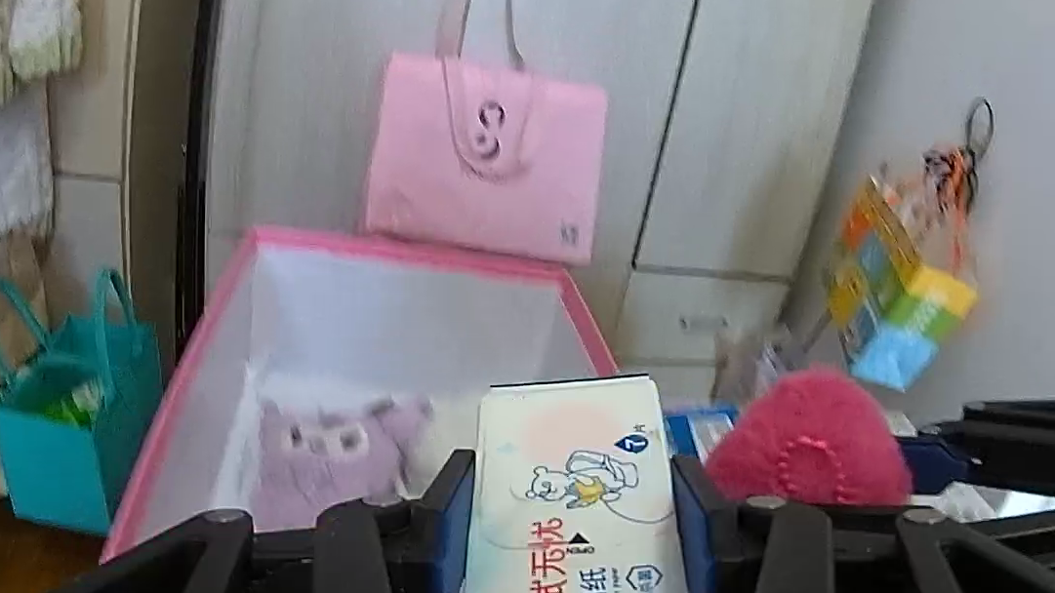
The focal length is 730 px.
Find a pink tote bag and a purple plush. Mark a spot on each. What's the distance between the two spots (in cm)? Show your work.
Pink tote bag: at (486, 157), depth ~ 97.0 cm
Purple plush: at (317, 456), depth ~ 35.4 cm
Gap across the image ~ 27.5 cm
Depth gap = 97.0 - 35.4 = 61.6 cm
Distance = sqrt(gap across the image**2 + depth gap**2) = sqrt(27.5**2 + 61.6**2) = 67.5 cm
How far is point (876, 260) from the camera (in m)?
0.989
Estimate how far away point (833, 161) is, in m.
1.281
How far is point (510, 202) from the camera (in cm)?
98.0
